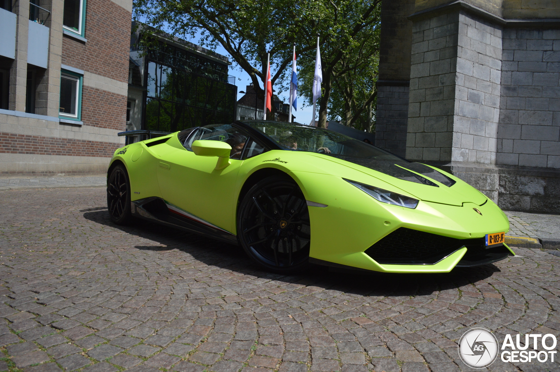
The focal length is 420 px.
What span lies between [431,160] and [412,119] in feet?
3.59

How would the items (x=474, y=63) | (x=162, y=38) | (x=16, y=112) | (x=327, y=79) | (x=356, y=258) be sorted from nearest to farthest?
(x=356, y=258), (x=474, y=63), (x=16, y=112), (x=327, y=79), (x=162, y=38)

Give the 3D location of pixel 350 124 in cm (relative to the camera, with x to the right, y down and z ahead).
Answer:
(533, -461, 3188)

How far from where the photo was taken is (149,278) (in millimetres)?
3131

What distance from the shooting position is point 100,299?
2648 mm

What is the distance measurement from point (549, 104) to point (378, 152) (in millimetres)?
6583

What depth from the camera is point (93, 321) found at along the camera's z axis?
2.31 meters

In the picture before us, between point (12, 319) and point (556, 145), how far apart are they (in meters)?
9.54

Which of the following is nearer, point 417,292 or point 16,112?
point 417,292

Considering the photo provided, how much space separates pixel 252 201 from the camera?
3.38 metres

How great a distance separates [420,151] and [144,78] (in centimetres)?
2353

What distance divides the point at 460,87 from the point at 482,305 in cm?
667

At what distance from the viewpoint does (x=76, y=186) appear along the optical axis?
10.5 m

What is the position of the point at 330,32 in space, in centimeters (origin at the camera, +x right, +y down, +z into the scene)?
(249, -759, 2094)

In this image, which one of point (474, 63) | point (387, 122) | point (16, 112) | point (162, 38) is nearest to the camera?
point (474, 63)

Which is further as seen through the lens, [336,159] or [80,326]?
[336,159]

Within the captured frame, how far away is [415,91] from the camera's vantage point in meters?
9.16

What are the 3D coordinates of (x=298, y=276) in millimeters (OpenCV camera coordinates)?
(145, 701, 3273)

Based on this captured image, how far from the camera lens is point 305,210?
314cm

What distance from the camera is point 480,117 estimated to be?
8.74 metres

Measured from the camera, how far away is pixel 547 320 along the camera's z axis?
249cm

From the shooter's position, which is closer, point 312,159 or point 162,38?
point 312,159

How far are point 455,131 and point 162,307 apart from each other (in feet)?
24.3
